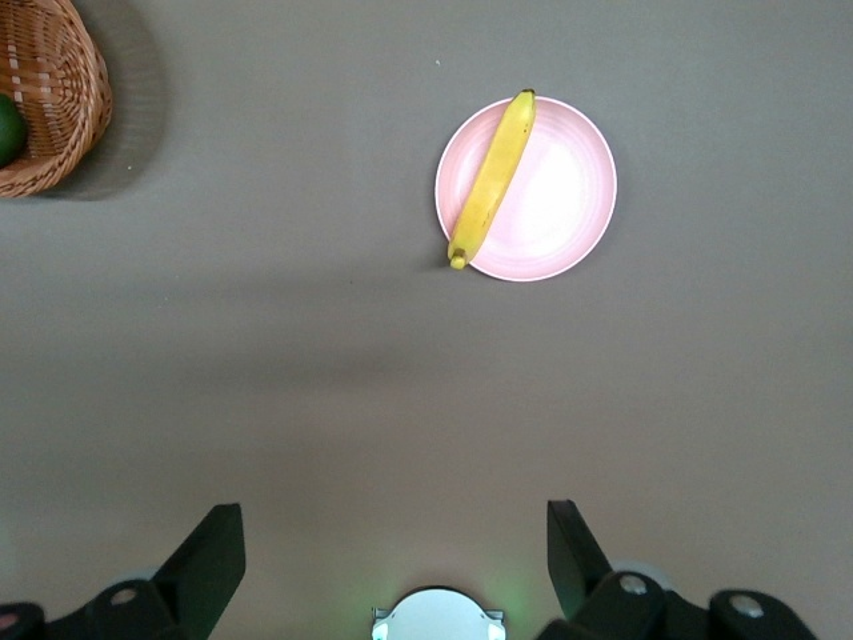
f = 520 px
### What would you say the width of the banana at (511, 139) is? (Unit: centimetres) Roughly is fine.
3 centimetres

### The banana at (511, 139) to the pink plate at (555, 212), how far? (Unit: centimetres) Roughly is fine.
10 centimetres

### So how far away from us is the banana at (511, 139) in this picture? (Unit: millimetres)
519 millimetres

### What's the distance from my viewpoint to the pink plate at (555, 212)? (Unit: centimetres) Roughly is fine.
58 centimetres

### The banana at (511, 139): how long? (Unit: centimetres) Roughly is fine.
19 centimetres

